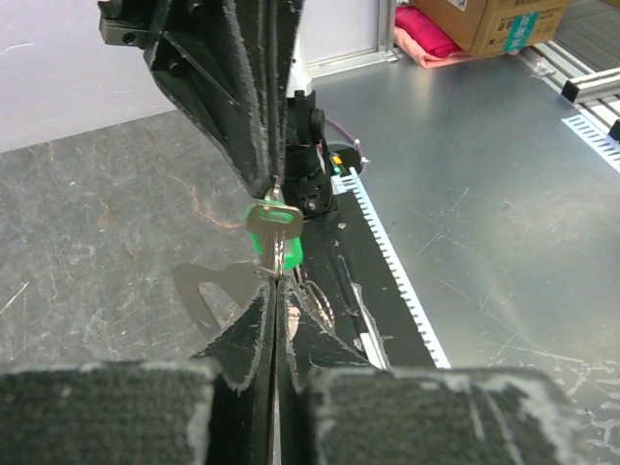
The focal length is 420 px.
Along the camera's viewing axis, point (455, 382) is 34 mm out.
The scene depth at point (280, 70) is 169 mm.
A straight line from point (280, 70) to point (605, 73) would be 765 mm long.
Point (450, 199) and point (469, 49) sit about 340 mm from each other.
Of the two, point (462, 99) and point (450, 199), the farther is point (462, 99).
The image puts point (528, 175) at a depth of 615 mm.
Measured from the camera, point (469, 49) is 768 mm away.
